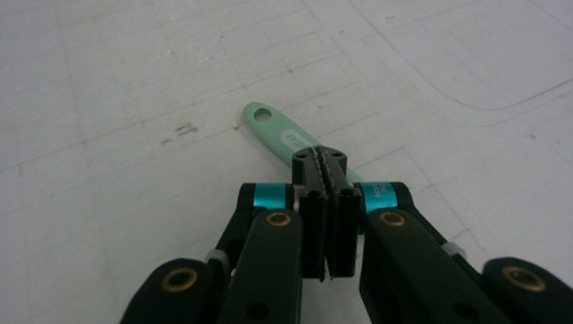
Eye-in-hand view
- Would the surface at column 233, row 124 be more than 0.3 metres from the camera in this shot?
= No
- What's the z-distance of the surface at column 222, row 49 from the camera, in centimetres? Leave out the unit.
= 14.8
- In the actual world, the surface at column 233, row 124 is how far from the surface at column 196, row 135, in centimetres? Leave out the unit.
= 1.6
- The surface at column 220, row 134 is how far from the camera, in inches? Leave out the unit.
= 4.9
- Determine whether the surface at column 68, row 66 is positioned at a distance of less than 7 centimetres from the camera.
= No
